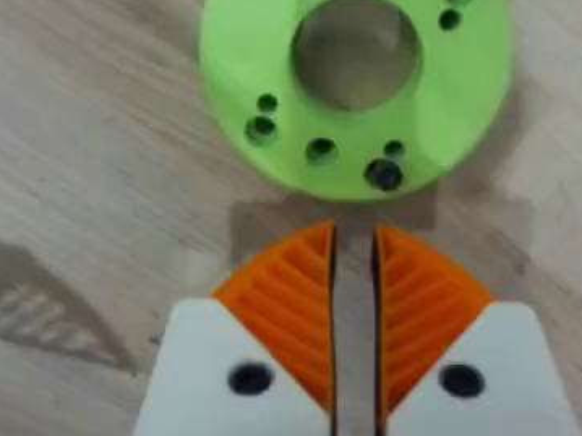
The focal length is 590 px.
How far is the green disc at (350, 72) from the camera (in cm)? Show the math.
Real size ≈ 8.9 cm
Edge pixels: (201, 72), (509, 72)
Apparent size = 509 - 201 = 308 px
Depth = focal length * real size / apparent size = 590 * 8.9 / 308 = 17.0 cm
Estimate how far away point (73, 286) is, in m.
0.223
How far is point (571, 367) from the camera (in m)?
0.241
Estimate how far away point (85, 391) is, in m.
0.246
